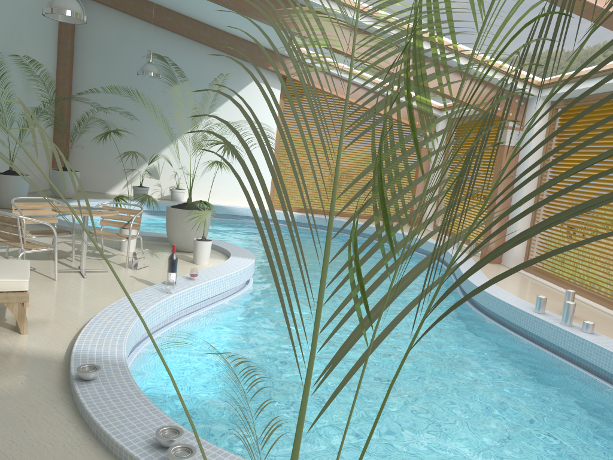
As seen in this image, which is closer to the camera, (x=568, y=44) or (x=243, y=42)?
(x=243, y=42)

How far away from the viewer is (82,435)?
2818mm

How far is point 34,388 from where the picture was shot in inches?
128

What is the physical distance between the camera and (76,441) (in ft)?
9.05

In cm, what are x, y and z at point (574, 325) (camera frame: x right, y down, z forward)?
(297, 106, 587)

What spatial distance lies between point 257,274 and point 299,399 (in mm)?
4082

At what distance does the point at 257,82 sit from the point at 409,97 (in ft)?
2.01

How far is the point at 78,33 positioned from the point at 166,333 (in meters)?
11.4

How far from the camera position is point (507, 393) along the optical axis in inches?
183

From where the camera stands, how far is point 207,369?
14.6ft

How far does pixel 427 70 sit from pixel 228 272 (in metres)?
5.33

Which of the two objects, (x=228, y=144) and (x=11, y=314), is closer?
(x=228, y=144)

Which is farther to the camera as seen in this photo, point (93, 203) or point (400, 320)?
point (93, 203)

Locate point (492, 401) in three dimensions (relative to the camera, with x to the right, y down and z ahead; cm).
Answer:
(156, 144, 445)

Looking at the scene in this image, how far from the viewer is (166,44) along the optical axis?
1390cm

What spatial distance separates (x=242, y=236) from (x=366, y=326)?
1060cm

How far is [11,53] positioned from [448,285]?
32.4 feet

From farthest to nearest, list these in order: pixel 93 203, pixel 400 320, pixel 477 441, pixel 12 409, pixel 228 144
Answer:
pixel 93 203 > pixel 477 441 > pixel 12 409 > pixel 228 144 > pixel 400 320

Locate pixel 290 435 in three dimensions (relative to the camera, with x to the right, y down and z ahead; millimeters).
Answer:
(-110, 1371, 3550)

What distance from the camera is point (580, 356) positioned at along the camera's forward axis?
545 centimetres

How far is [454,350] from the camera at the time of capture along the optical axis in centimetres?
561

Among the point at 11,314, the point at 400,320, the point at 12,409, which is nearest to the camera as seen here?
the point at 400,320

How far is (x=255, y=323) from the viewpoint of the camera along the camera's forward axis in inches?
227
